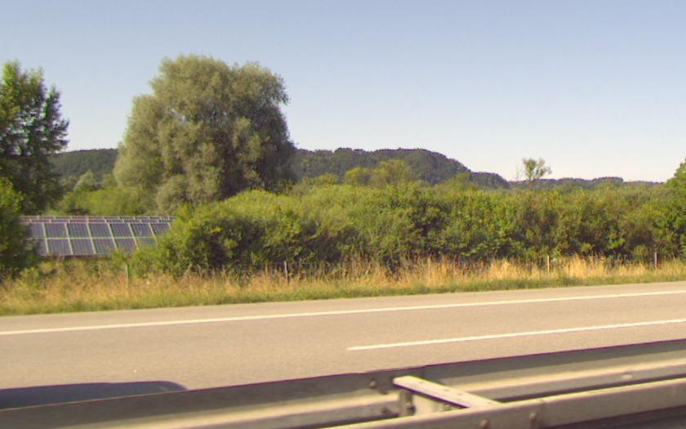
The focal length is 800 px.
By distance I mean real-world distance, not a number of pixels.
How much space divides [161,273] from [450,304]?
7.88 metres

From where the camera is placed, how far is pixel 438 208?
3026 centimetres

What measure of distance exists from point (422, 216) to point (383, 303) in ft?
54.7

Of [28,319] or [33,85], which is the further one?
[33,85]

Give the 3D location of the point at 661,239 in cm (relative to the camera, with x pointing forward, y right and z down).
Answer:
(3591, 1469, 108)

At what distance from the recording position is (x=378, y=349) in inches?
340

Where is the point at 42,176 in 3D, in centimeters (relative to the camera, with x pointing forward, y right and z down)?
(6882, -2453, -304)

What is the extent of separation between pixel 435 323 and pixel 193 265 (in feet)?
17.5

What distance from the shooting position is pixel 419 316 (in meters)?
11.4

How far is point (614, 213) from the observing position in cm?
3325

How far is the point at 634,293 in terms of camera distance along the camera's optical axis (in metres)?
14.6

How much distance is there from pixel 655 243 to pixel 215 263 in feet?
110

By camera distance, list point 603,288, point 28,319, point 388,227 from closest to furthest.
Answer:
1. point 28,319
2. point 603,288
3. point 388,227

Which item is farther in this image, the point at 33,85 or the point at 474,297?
the point at 33,85

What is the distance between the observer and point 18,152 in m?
67.6

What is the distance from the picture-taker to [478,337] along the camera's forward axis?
9.25 meters

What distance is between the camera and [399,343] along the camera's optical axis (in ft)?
29.1

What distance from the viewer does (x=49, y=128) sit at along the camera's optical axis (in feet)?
226

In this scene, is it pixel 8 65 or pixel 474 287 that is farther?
pixel 8 65

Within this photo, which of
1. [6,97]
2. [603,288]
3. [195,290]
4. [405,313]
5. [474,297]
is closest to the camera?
[195,290]

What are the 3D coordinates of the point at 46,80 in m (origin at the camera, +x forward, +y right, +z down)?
(69.12, -24.42, -10.75)

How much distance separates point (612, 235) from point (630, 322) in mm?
22904

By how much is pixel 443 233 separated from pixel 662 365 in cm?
2605
